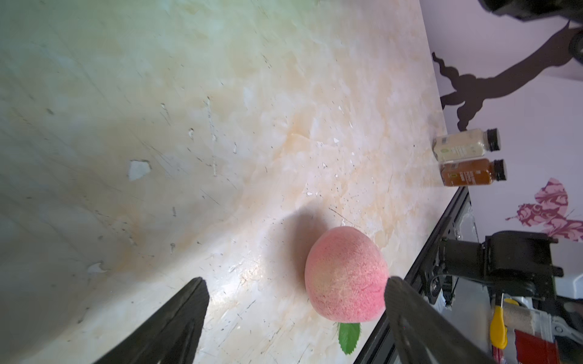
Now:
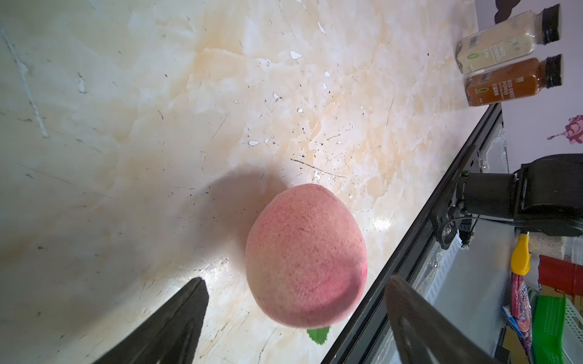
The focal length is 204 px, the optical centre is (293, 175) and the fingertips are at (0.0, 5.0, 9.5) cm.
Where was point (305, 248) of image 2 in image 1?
[358, 262]
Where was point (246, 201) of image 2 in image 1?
[301, 233]
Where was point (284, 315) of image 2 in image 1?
[343, 307]
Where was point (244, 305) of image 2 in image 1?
[292, 315]
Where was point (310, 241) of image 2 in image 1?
[360, 259]
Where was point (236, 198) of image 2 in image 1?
[297, 230]
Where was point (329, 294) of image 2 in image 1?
[372, 294]
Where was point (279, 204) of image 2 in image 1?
[335, 235]
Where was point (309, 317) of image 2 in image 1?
[359, 309]
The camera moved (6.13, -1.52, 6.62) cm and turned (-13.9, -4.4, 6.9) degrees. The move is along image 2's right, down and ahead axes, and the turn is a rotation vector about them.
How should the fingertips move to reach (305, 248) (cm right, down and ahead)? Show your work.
Same point in image 1: (358, 262)
Lens distortion: small
Corrected for the turn = (358, 262) rotated by (13.9, 4.4, -6.9) degrees = (378, 201)
Shift in x = 378 - 305 = 73 px
Pixels from centre = 378 - 293 = 85 px
Depth = (focal length · move right - pixels from centre · move ahead) / shift = (204 · 6.13 - 85 · 6.62) / 73 = (1250.52 - 562.7) / 73 = 687.82 / 73 = 9.4 cm
Right of the camera ≈ 0.6 cm
Down from the camera ≈ 3.2 cm
From the fingertips = (right, down, depth) - fingertips = (0.6, 3.2, 9.4) - (0.0, 5.0, 9.5) = (0.6, -1.8, -0.1) cm
Would the fingertips close on that exact spot? maybe
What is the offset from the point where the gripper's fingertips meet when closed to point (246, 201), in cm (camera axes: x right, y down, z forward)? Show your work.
Same point in image 1: (301, 233)
Lens distortion: small
Corrected for the turn = (301, 233) rotated by (13.9, 4.4, -6.9) degrees = (320, 180)
Shift in x = 320 - 246 = 74 px
Pixels from centre = 320 - 293 = 27 px
Depth = (focal length · move right - pixels from centre · move ahead) / shift = (204 · 6.13 - 27 · 6.62) / 74 = (1250.52 - 178.74) / 74 = 1071.78 / 74 = 14.5 cm
Right of the camera ≈ -3.4 cm
Down from the camera ≈ 1.7 cm
From the fingertips = (right, down, depth) - fingertips = (-3.4, 1.7, 14.5) - (0.0, 5.0, 9.5) = (-3.4, -3.3, 5.0) cm
Would the fingertips close on that exact spot? no
